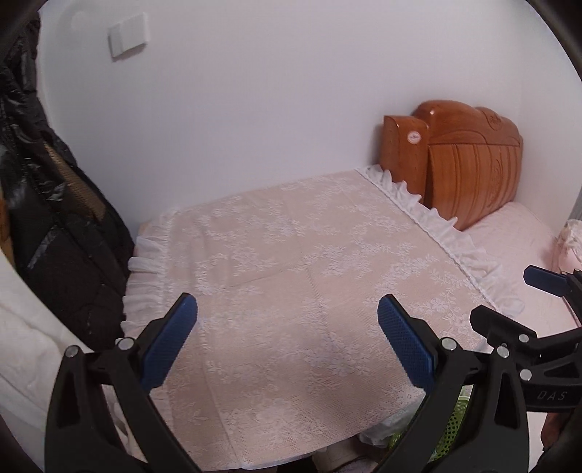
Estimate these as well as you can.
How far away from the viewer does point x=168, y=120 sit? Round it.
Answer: 42 centimeters from the camera.
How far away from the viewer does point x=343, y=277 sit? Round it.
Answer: 38 centimeters from the camera.
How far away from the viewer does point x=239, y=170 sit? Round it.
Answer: 56 centimeters from the camera.
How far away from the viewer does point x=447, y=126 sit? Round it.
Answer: 55 centimeters from the camera.
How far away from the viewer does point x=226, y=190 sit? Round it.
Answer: 58 centimeters from the camera.
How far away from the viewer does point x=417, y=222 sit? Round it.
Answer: 46 centimeters from the camera.
